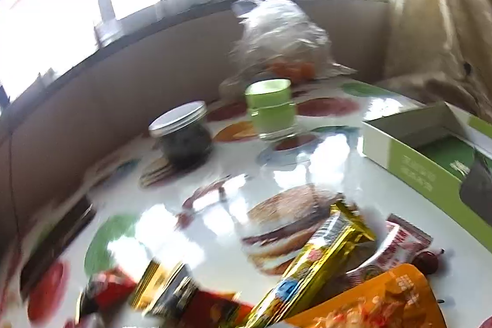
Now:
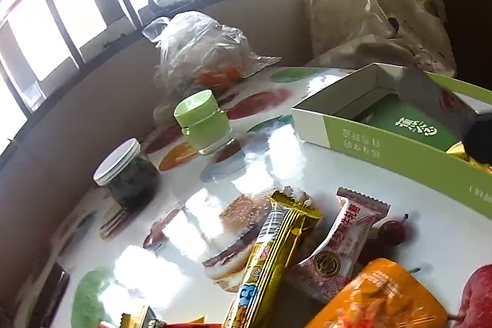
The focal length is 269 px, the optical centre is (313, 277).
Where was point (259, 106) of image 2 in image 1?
[324, 110]
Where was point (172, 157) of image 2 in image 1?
[230, 132]
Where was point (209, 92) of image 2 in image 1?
[287, 82]
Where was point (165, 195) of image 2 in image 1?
[215, 166]
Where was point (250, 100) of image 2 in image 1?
[318, 102]
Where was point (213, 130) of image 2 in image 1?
[279, 119]
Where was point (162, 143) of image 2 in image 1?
[223, 115]
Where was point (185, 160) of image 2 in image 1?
[243, 139]
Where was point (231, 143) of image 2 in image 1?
[292, 137]
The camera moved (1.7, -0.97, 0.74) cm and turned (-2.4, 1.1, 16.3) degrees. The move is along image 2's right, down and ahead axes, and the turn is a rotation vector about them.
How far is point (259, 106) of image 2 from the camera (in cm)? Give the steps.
In image 1: (324, 110)
Lens distortion: too large to triangulate
Estimated depth ~ 30.6 cm
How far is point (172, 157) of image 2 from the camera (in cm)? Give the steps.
In image 1: (230, 132)
Lens distortion: too large to triangulate
Estimated depth ~ 29.3 cm
